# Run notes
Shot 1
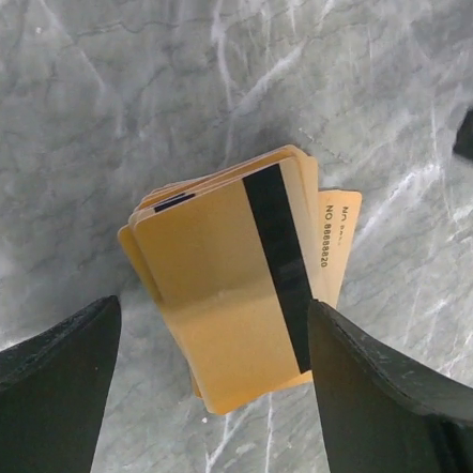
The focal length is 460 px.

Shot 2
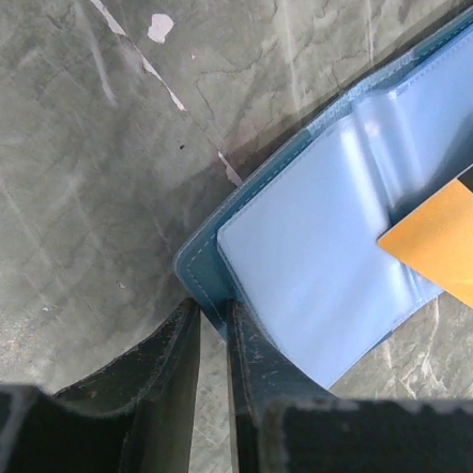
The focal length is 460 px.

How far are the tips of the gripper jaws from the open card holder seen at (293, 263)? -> ~0.031 m
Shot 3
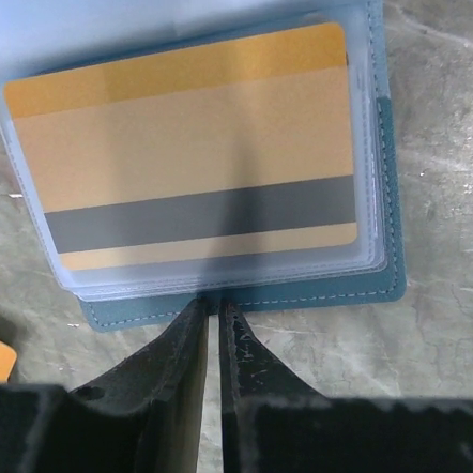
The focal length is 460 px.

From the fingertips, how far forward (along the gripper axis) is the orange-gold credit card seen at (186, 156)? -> ~0.015 m
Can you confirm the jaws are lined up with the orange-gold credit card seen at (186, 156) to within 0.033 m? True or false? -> false
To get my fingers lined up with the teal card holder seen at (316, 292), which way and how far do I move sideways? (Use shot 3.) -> right 0.032 m
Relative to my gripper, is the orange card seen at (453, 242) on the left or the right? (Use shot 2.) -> right
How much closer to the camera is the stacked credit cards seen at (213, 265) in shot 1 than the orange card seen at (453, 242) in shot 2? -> 0.026 m
